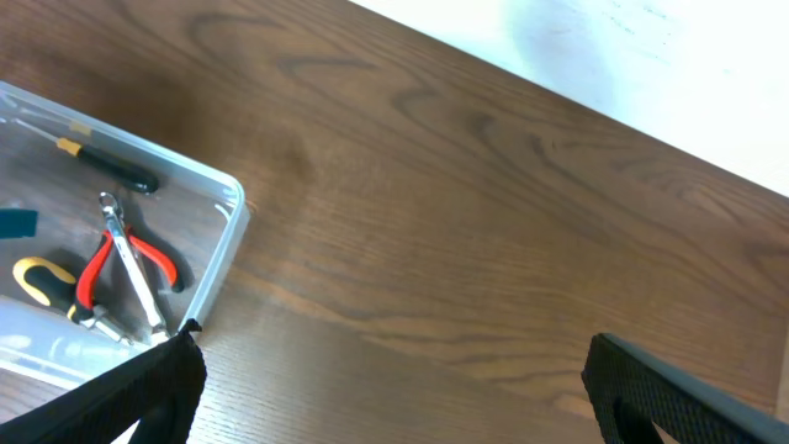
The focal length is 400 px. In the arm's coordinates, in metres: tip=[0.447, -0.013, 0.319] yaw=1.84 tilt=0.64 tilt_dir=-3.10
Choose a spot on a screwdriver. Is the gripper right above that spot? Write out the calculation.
Screwdriver: at (47, 283)
Where the gripper would land: (339, 314)
Offset right in the picture ≈ -0.258 m
Offset up in the picture ≈ 0.027 m
Picture right, in the arm's axes = (cos(yaw), sin(yaw)) = (cos(1.84), sin(1.84)) = (-0.266, 0.964)
Picture up, in the arm's axes = (-sin(yaw), cos(yaw)) = (-0.964, -0.266)
Move = offset right · picture right + offset up · picture up = -0.258 · (-0.266, 0.964) + 0.027 · (-0.964, -0.266) = (0.043, -0.256) m
Target = tip + move = (0.447, -0.013) + (0.043, -0.256) = (0.490, -0.269) m
Distance to move = √(0.043² + (-0.256)²) = 0.260 m
Lined up (within 0.02 m)? 0.260 ≥ 0.02, so no
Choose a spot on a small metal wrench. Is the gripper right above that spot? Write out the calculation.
Small metal wrench: at (111, 207)
Where the gripper would land: (339, 314)
Offset right in the picture ≈ -0.222 m
Offset up in the picture ≈ 0.100 m
Picture right, in the arm's axes = (cos(yaw), sin(yaw)) = (cos(1.84), sin(1.84)) = (-0.266, 0.964)
Picture up, in the arm's axes = (-sin(yaw), cos(yaw)) = (-0.964, -0.266)
Move = offset right · picture right + offset up · picture up = -0.222 · (-0.266, 0.964) + 0.100 · (-0.964, -0.266) = (-0.037, -0.241) m
Target = tip + move = (0.447, -0.013) + (-0.037, -0.241) = (0.410, -0.254) m
Distance to move = √((-0.037)² + (-0.241)²) = 0.244 m
Lined up (within 0.02 m)? 0.244 ≥ 0.02, so no
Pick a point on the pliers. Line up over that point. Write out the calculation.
Pliers: at (118, 234)
Where the gripper would land: (339, 314)
Offset right in the picture ≈ -0.212 m
Offset up in the picture ≈ 0.073 m
Picture right, in the arm's axes = (cos(yaw), sin(yaw)) = (cos(1.84), sin(1.84)) = (-0.266, 0.964)
Picture up, in the arm's axes = (-sin(yaw), cos(yaw)) = (-0.964, -0.266)
Move = offset right · picture right + offset up · picture up = -0.212 · (-0.266, 0.964) + 0.073 · (-0.964, -0.266) = (-0.014, -0.224) m
Target = tip + move = (0.447, -0.013) + (-0.014, -0.224) = (0.433, -0.237) m
Distance to move = √((-0.014)² + (-0.224)²) = 0.224 m
Lined up to begin with (within 0.02 m)? 0.224 ≥ 0.02, so no
